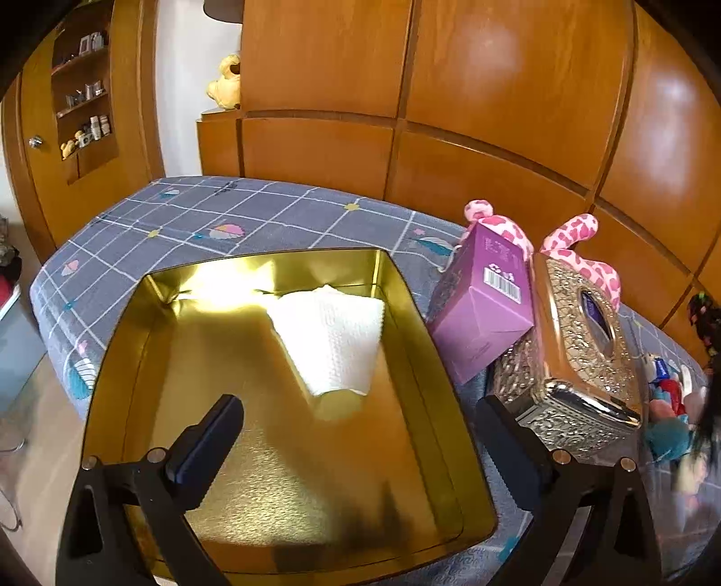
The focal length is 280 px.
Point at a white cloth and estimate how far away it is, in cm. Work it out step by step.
Location: (329, 330)
Opposite edges: (282, 341), (379, 339)
Size in pixels = sqrt((379 - 282)**2 + (341 - 339)**2) = 97 px
Actual size ~ 9.0 cm
Distance = focal length * actual size / size in pixels = 280 * 9.0 / 97 = 26.0 cm
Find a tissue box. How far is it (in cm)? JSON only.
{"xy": [479, 310], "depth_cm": 18.4}
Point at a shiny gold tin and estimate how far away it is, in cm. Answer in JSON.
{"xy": [339, 491], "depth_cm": 17.0}
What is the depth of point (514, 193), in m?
0.410
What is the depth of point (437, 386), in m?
0.197
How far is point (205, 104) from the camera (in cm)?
98.3
